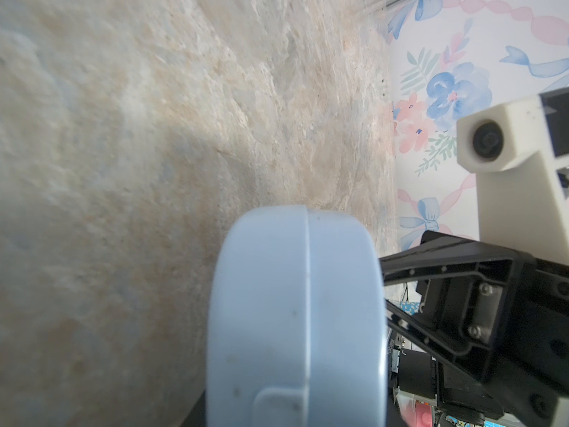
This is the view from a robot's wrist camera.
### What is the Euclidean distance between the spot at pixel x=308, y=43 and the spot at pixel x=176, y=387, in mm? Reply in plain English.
They're about 241 mm apart.

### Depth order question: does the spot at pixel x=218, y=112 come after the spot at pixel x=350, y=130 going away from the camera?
no

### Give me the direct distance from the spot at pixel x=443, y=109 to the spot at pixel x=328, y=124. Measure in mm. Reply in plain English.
554 mm

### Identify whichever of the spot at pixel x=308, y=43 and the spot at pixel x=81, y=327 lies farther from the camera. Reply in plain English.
The spot at pixel x=308, y=43, by depth.

